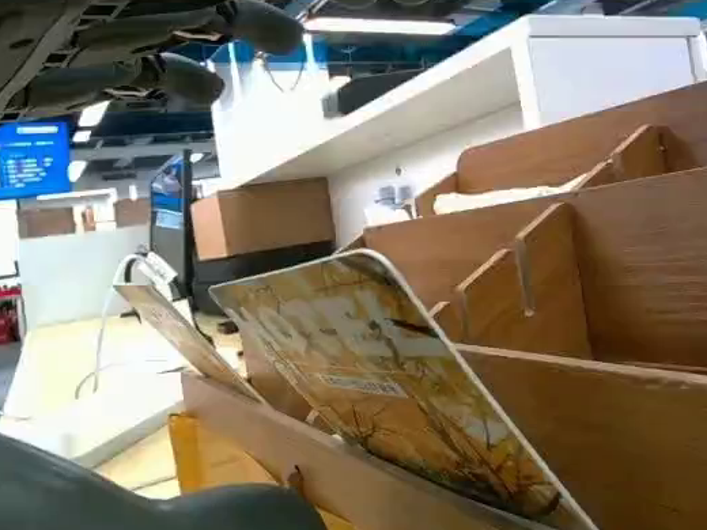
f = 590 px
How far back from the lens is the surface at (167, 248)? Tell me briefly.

In this image, the depth of the surface at (167, 248) is roughly 124.7 cm.

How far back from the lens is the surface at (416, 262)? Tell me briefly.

In this image, the depth of the surface at (416, 262) is roughly 22.1 cm.

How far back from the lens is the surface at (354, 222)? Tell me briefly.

In this image, the depth of the surface at (354, 222) is roughly 94.1 cm.

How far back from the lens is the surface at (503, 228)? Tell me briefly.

In this image, the depth of the surface at (503, 228) is roughly 18.7 cm.

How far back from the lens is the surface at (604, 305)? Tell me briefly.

In this image, the depth of the surface at (604, 305) is roughly 16.4 cm.

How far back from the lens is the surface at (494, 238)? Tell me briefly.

In this image, the depth of the surface at (494, 238) is roughly 19.1 cm.

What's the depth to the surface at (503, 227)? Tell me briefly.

The surface at (503, 227) appears at a camera distance of 18.7 cm.

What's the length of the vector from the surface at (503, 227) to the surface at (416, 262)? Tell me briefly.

As the crow flies, the surface at (503, 227) to the surface at (416, 262) is 4.3 cm.

